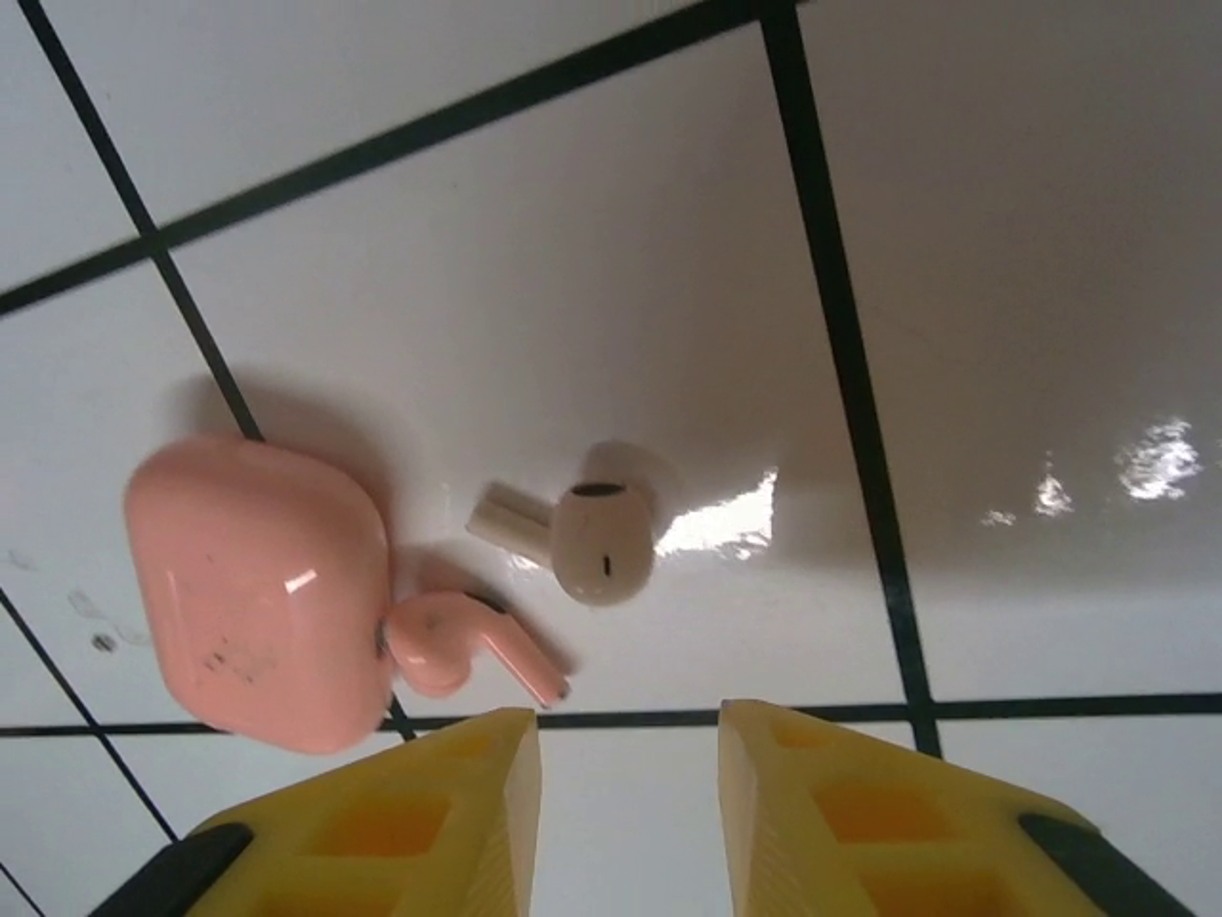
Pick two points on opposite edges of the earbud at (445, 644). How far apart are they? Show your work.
Physical size ≈ 2.6 cm
Opposite edges: (387, 640), (541, 652)
Apparent size = √((541 − 387)² + (652 − 640)²) = 154 px
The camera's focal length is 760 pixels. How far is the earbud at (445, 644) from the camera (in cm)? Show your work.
Distance = focal length × physical size / apparent size = 760 × 2.6 / 154 = 12.8 cm
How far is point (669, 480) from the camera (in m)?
0.111
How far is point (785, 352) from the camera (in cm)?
9.7
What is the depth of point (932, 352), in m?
0.092
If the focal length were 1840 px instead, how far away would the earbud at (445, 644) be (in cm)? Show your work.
Distance = focal length × physical size / apparent size = 1840 × 2.6 / 154 = 31.1 cm
